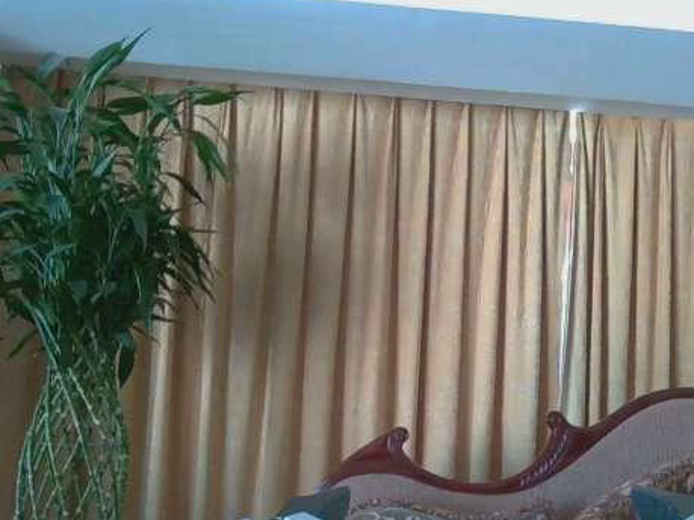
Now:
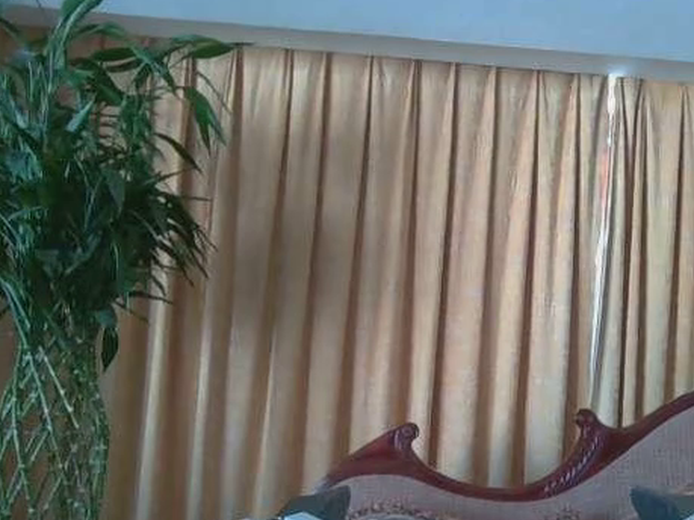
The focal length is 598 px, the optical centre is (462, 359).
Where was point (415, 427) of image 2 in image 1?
[405, 430]
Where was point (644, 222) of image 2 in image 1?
[605, 243]
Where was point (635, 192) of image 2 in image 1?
[596, 216]
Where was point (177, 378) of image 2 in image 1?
[181, 392]
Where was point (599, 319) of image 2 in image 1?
[566, 331]
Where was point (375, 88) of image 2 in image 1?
[359, 123]
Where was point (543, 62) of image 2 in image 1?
[513, 100]
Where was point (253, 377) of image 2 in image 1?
[251, 389]
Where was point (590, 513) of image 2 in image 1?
[561, 501]
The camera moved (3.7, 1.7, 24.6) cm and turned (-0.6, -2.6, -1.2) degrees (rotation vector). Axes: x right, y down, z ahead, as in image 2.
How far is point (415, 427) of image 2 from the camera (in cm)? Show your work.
Same point in image 1: (405, 430)
Lens distortion: small
With the camera's turn undone = (405, 430) rotated by (0.6, 2.6, 1.2) degrees = (431, 423)
Parallax in x = 431 − 415 = 16 px
Pixels from centre = 431 − 462 = -31 px
Depth = (focal length × move right − pixels from centre × move ahead) ÷ parallax = (598 × 3.7 − (-31) × 24.6) ÷ 16 = (2212.6 − (-762.6)) ÷ 16 = 2975.2 ÷ 16 = 185.9 cm
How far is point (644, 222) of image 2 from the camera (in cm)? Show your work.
Same point in image 1: (605, 243)
Lens distortion: small
With the camera's turn undone = (605, 243) rotated by (0.6, 2.6, 1.2) degrees = (637, 238)
Parallax in y = 238 − 222 = 16 px
Pixels from centre = 238 − 359 = -121 px
Depth = (focal length × move down − pixels from centre × move ahead) ÷ parallax = (598 × 1.7 − (-121) × 24.6) ÷ 16 = (1016.6 − (-2976.6)) ÷ 16 = 3993.2 ÷ 16 = 249.6 cm
